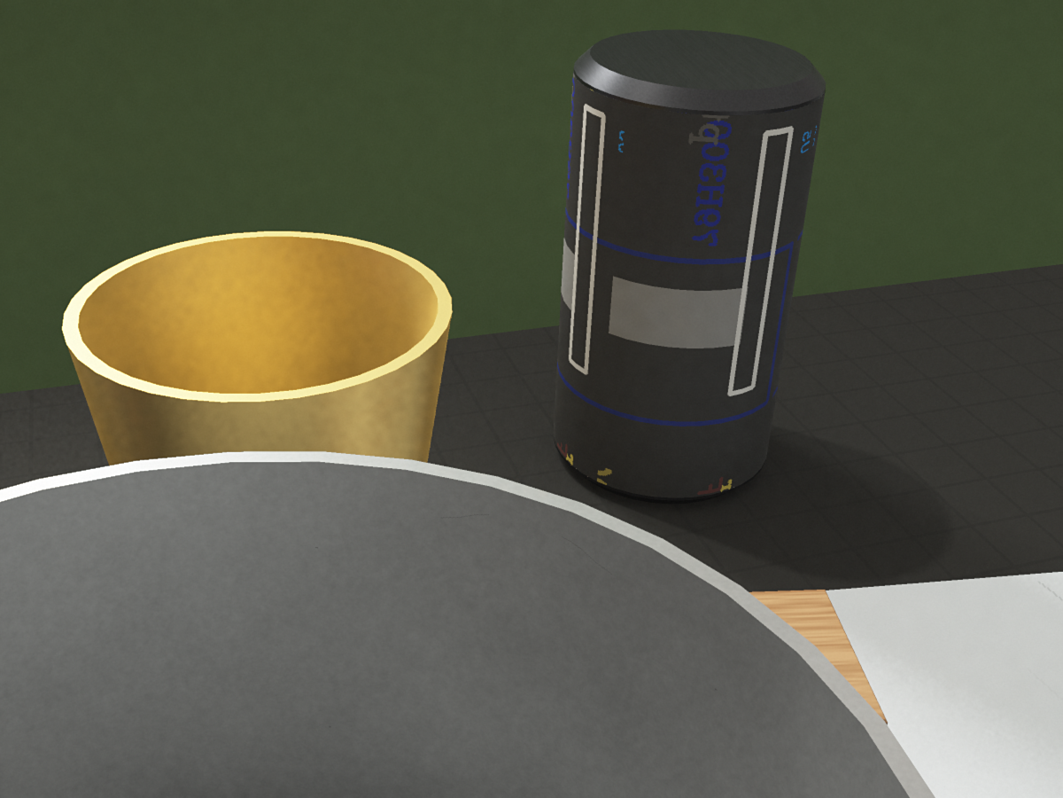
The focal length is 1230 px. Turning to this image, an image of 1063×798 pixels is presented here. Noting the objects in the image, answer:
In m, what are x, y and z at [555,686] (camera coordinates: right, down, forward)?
(0.004, 0.049, 0.208)

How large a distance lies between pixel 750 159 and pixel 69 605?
0.621 feet

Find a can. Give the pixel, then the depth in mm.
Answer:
[680,257], 316 mm

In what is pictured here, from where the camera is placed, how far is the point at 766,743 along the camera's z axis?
17.5 centimetres

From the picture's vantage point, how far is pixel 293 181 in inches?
25.59

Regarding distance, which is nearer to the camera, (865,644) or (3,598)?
(3,598)

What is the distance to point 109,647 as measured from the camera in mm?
209

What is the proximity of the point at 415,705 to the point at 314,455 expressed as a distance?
5.3 centimetres

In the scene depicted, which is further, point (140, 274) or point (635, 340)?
point (635, 340)

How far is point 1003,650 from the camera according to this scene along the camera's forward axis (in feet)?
1.015

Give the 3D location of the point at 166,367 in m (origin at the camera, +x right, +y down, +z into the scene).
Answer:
(-0.087, -0.008, 0.295)

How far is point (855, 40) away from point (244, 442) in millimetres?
581

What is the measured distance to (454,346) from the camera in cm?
43.8

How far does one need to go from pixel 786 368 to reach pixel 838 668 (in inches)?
7.95

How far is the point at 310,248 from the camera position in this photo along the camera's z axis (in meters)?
0.300

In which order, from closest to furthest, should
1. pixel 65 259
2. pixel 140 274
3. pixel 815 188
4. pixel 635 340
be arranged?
1. pixel 140 274
2. pixel 635 340
3. pixel 65 259
4. pixel 815 188

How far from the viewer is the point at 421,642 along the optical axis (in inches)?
8.48

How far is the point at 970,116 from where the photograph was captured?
2.530 feet
